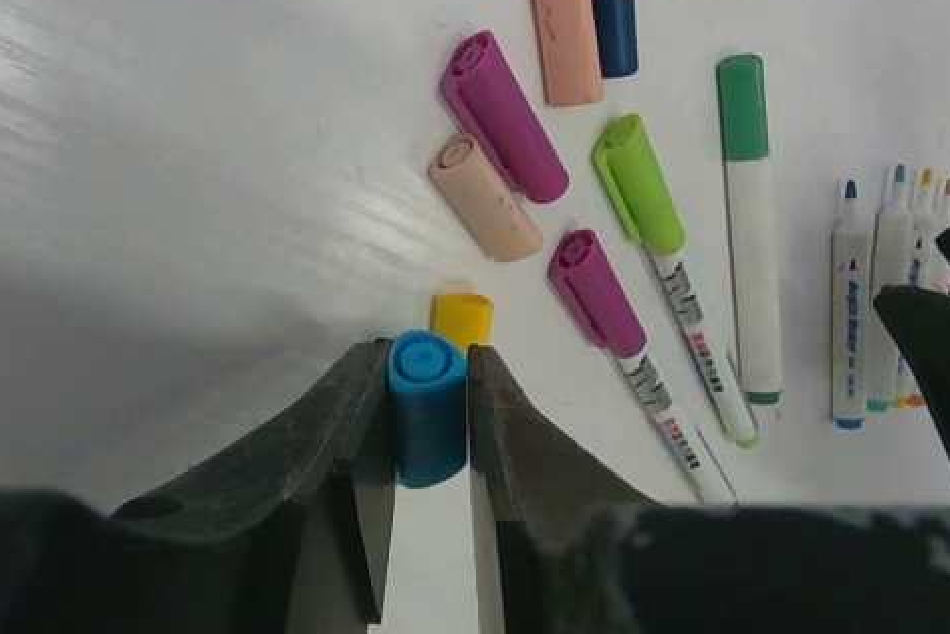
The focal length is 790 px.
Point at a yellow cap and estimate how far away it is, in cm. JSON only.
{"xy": [460, 318], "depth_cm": 17.1}
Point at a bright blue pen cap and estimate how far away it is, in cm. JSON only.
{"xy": [428, 408], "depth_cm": 13.0}
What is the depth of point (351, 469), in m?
0.095
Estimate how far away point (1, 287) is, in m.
0.116
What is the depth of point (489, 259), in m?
0.183
